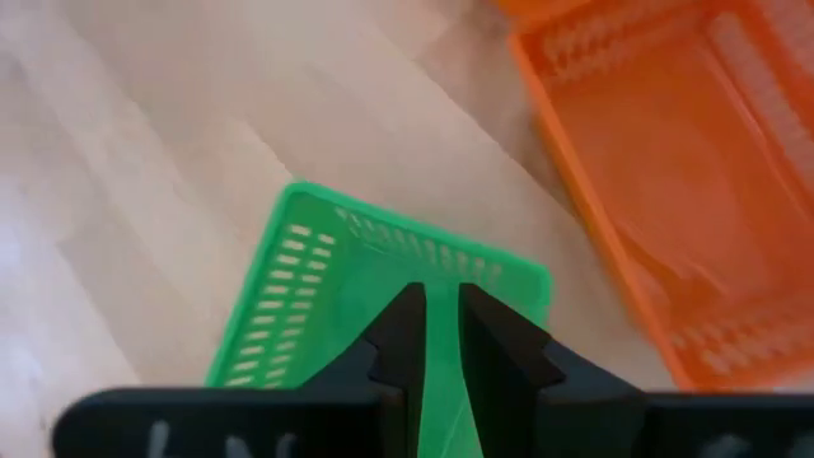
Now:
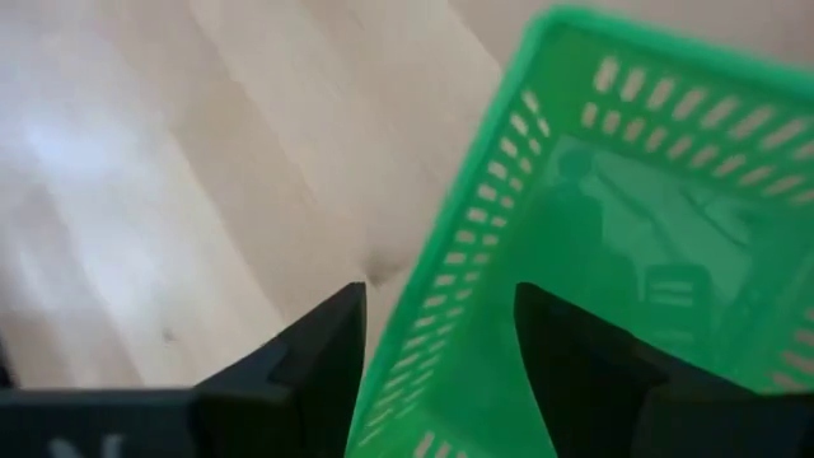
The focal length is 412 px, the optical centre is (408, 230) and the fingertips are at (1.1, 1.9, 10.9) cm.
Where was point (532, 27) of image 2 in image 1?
[283, 194]
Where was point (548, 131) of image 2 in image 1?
[333, 239]
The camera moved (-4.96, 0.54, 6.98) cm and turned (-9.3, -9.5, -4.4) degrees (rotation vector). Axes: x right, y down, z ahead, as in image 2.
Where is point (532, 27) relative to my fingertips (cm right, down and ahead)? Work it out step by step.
Match in image 1: (283, 194)
Lens distortion: small
Corrected for the turn = (283, 194) rotated by (9.3, 9.5, 4.4) degrees = (358, 121)
Parallax in x = 358 − 532 = -174 px
Pixels from centre = 358 − 408 = -50 px
Depth = (focal length × move right − pixels from centre × move ahead) / parallax = (412 × (-4.96) − (-50) × 6.98) / (-174) = (-2043.52 − (-349)) / (-174) = -1694.52 / (-174) = 9.7 cm
Right of the camera = (x − centre x) × depth / focal length = (532 − 408) × 9.7 / 412 = 2.9 cm
Down from the camera = (y − centre y) × depth / focal length = (27 − 230) × 9.7 / 412 = -4.8 cm
From the fingertips = (right, down, depth) − fingertips = (2.9, -4.8, 9.7) − (1.1, 1.9, 10.9) = (1.8, -6.7, -1.2) cm
Is that point where the fingertips would close? no
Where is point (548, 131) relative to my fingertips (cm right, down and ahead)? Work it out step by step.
Match in image 1: (333, 239)
Lens distortion: small
Corrected for the turn = (333, 239) rotated by (9.3, 9.5, 4.4) degrees = (404, 169)
Parallax in x = 404 − 548 = -144 px
Pixels from centre = 404 − 408 = -4 px
Depth = (focal length × move right − pixels from centre × move ahead) / parallax = (412 × (-4.96) − (-4) × 6.98) / (-144) = (-2043.52 − (-27.92)) / (-144) = -2015.6 / (-144) = 14.0 cm
Right of the camera = (x − centre x) × depth / focal length = (548 − 408) × 14.0 / 412 = 4.8 cm
Down from the camera = (y − centre y) × depth / focal length = (131 − 230) × 14.0 / 412 = -3.4 cm
From the fingertips = (right, down, depth) − fingertips = (4.8, -3.4, 14.0) − (1.1, 1.9, 10.9) = (3.7, -5.3, 3.1) cm
Is that point where the fingertips would close? no
